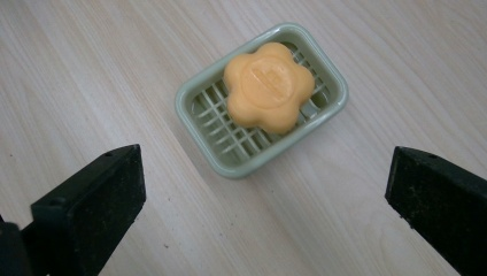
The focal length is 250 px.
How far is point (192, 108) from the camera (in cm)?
19.8
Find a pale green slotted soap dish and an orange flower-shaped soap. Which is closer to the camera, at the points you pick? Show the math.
Pale green slotted soap dish: at (230, 165), depth ≈ 20.0 cm
Orange flower-shaped soap: at (267, 86), depth ≈ 17.0 cm
Compare the depths: 17.0 < 20.0
Closer: orange flower-shaped soap
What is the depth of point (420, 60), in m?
0.23
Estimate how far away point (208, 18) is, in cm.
23.4
